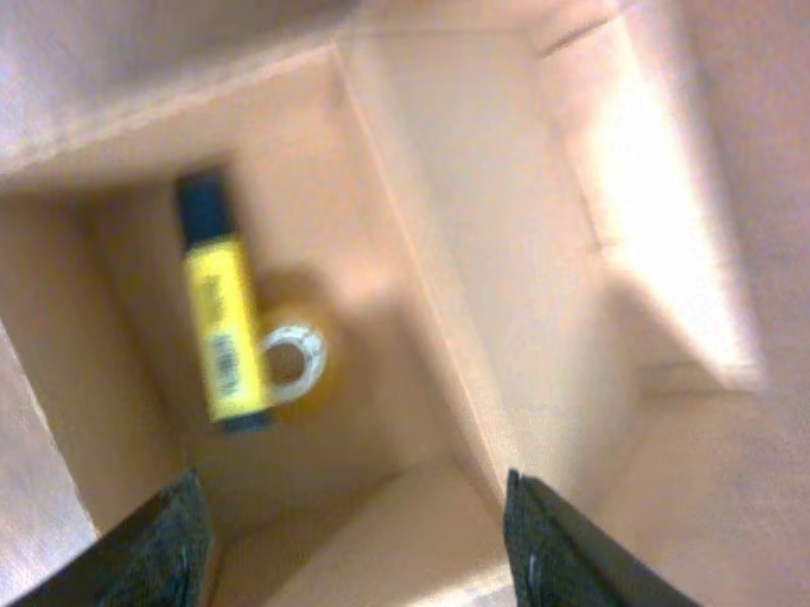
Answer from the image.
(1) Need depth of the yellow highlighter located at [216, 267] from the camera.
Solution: 252 mm
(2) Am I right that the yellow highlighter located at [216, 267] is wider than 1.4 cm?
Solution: Yes
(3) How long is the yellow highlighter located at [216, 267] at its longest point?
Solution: 125 mm
